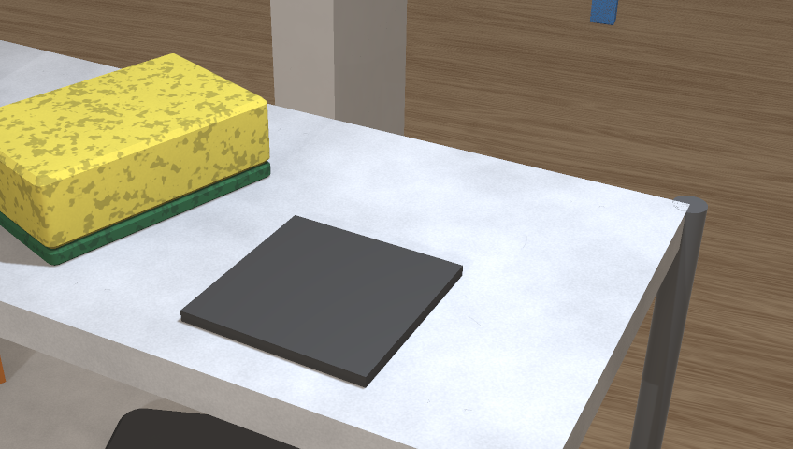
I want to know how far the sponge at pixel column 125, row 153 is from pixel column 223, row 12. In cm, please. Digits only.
325.8
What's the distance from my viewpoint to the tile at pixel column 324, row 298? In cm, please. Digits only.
34.6
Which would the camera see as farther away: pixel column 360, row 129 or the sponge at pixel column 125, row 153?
pixel column 360, row 129
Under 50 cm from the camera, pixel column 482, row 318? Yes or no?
Yes.
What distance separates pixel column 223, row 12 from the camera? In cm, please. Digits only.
352.3
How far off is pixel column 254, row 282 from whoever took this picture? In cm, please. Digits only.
35.3
